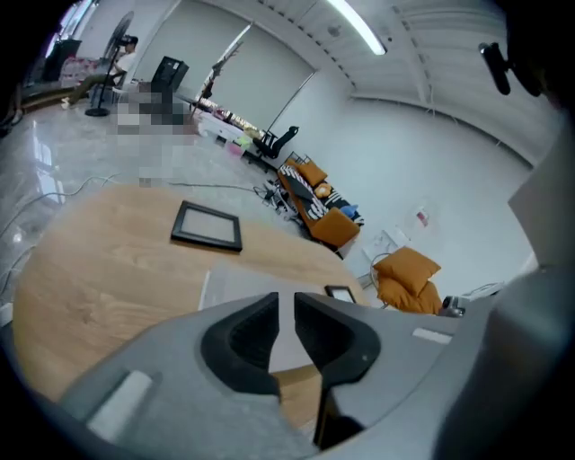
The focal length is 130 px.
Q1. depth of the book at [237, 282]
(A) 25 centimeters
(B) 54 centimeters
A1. A

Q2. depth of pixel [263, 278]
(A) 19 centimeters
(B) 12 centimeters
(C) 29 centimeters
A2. C

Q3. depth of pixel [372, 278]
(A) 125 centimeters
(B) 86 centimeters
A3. B

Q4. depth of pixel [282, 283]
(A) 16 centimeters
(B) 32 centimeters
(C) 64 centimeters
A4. B

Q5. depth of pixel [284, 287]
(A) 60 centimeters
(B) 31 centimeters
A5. B

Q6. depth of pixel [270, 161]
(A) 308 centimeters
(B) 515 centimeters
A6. A

